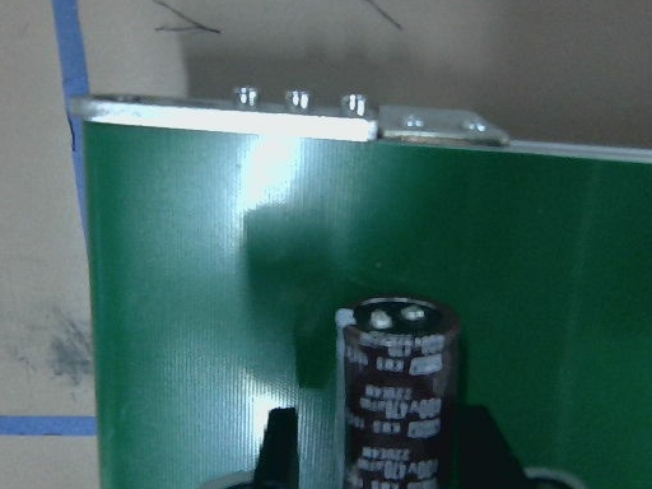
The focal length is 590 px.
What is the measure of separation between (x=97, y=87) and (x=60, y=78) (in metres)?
0.015

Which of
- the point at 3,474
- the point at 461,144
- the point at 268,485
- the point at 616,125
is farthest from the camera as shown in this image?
the point at 3,474

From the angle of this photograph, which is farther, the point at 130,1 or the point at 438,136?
the point at 130,1

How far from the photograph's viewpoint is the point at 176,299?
16.5cm

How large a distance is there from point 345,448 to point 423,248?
0.178 feet

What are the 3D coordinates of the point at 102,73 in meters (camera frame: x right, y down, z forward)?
(-0.084, -0.064, 0.221)

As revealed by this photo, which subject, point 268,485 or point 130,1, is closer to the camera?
point 268,485

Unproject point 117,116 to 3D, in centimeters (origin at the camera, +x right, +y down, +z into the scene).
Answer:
(-5.3, -3.2, 14.9)

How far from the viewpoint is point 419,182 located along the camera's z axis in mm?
150

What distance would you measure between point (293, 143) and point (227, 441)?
0.091m

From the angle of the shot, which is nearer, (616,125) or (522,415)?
(522,415)

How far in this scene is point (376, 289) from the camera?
159 millimetres

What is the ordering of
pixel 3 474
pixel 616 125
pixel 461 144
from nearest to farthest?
pixel 461 144
pixel 616 125
pixel 3 474

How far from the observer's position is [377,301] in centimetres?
15.7

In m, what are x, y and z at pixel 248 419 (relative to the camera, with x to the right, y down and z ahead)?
(-0.022, 0.051, 0.174)

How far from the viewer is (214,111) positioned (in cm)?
14.6

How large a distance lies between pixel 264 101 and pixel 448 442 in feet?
0.444

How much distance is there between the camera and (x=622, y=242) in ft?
0.494

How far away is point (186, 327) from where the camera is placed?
16.7 cm

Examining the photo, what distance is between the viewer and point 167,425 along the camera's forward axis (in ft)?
0.580

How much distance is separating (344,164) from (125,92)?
114 millimetres

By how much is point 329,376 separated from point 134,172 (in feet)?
0.253

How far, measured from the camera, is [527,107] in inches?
8.26
